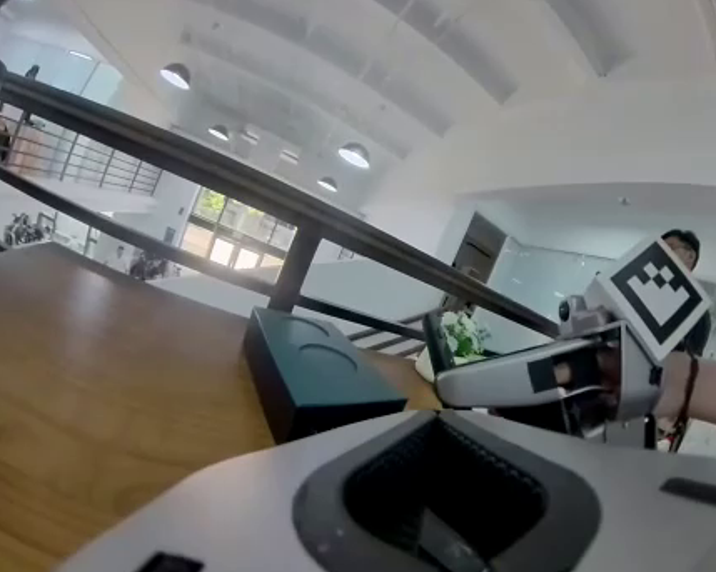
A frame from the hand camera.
The camera is separated from the spot at pixel (x=514, y=179) by 2.16 m.
The estimated depth of the spot at pixel (x=589, y=384) from the camera is 0.11 m.
Along the camera's viewing axis, the spot at pixel (x=236, y=144) is 5.33 m out.
Between the spot at pixel (x=589, y=384) and the spot at pixel (x=559, y=114), the distance is 3.08 m.
